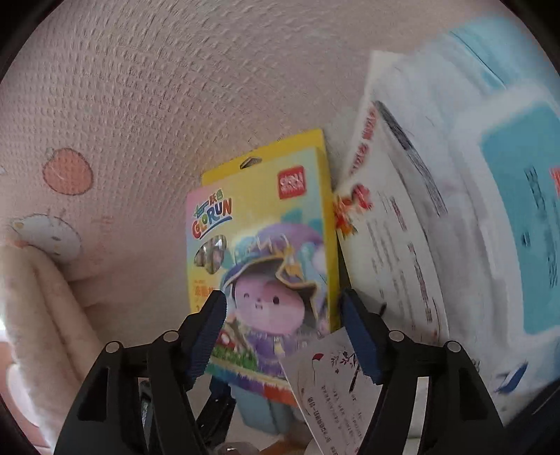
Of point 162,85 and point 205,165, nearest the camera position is point 162,85.
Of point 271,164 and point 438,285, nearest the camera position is point 438,285.
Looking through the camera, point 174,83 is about 8 cm away.
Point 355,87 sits 10 cm from the camera.
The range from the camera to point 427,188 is 8 cm.
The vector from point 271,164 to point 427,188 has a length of 8 cm.
